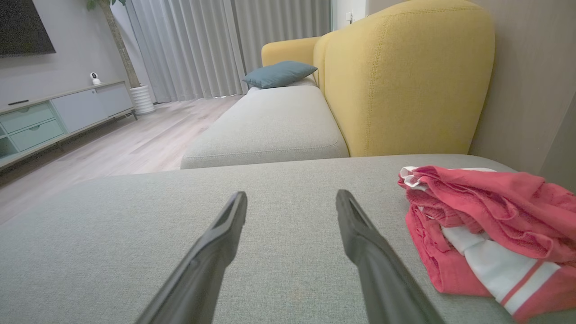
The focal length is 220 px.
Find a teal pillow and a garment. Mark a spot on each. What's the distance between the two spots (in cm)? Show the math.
Teal pillow: pixel (275, 75), depth ≈ 164.9 cm
Garment: pixel (491, 219), depth ≈ 18.7 cm
Gap in the image plane ≈ 85.7 cm
Depth gap = 164.9 - 18.7 = 146.2 cm
Distance = √(gap in the image plane² + depth gap²) = √(85.7² + 146.2²) = 169.5 cm
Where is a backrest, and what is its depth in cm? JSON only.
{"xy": [407, 65], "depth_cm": 49.5}
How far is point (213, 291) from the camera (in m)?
0.071
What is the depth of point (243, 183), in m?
0.436
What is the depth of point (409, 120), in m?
0.553
